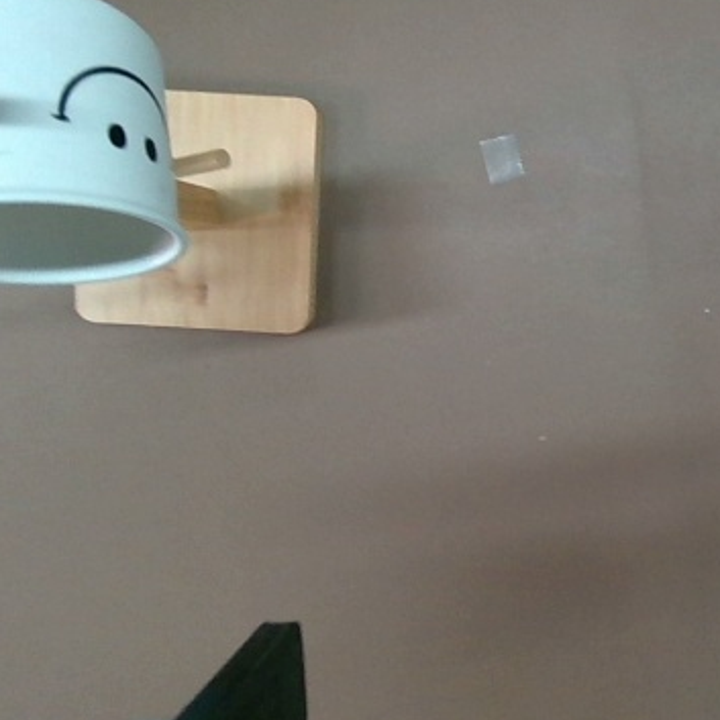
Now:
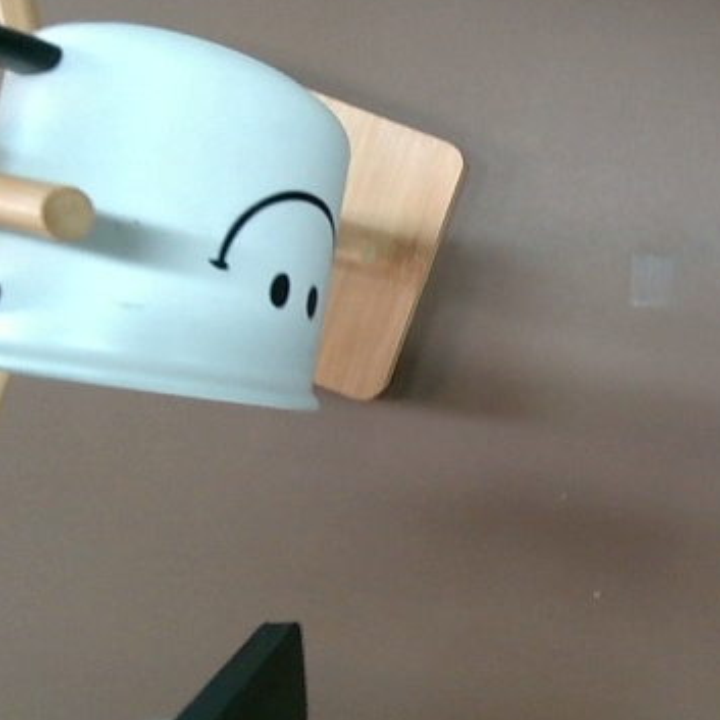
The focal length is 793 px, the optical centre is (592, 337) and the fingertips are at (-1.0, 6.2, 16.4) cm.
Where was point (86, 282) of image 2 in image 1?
out of view
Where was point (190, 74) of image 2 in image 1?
out of view
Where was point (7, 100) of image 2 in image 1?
out of view
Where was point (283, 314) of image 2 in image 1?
[126, 153]
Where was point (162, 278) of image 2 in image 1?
[19, 131]
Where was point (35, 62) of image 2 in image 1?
out of view
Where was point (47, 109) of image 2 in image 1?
out of view
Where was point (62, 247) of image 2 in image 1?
out of view
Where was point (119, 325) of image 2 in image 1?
out of view
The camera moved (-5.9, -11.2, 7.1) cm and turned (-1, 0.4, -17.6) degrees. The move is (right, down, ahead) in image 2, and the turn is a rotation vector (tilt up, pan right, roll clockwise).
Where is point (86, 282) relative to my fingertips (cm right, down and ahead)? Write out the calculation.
In image 1: out of view, so can't triangulate
Estimated depth ≈ 17.6 cm
Right of the camera ≈ -11.4 cm
Down from the camera ≈ -1.2 cm
From the fingertips = (right, down, depth) - fingertips = (-11.4, -1.2, 17.6) - (-1.0, 6.2, 16.4) = (-10.4, -7.4, 1.2) cm
Would closing now pinch that exact spot? no
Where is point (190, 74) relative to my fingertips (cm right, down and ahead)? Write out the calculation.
In image 1: out of view, so can't triangulate
Estimated depth ≈ 18.8 cm
Right of the camera = (x - centre x) · depth / focal length = (190 - 592) · 18.8 / 793 = -9.5 cm
Down from the camera = (y - centre y) · depth / focal length = (74 - 337) · 18.8 / 793 = -6.2 cm
From the fingertips = (right, down, depth) - fingertips = (-9.5, -6.2, 18.8) - (-1.0, 6.2, 16.4) = (-8.5, -12.4, 2.4) cm
Would closing now pinch that exact spot? no
